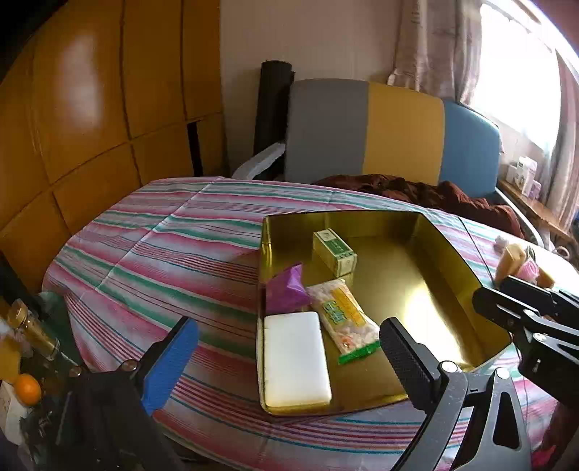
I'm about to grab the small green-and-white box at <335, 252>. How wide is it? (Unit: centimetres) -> 4.0cm
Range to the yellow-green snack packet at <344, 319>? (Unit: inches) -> 8.5in
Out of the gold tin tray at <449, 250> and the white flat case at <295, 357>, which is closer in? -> the white flat case
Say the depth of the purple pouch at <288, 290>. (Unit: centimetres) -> 24.0cm
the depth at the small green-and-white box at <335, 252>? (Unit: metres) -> 0.295m
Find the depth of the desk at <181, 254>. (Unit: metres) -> 0.346m
